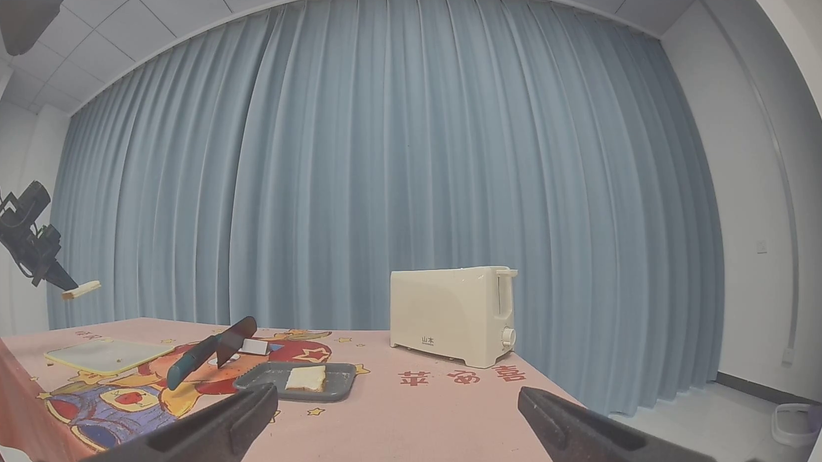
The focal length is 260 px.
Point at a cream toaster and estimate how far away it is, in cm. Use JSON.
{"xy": [444, 311], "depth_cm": 43.0}
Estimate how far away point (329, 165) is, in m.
1.24
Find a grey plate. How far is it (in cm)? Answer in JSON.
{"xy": [275, 372], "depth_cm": 36.2}
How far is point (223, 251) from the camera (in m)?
1.22
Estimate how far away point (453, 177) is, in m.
1.21
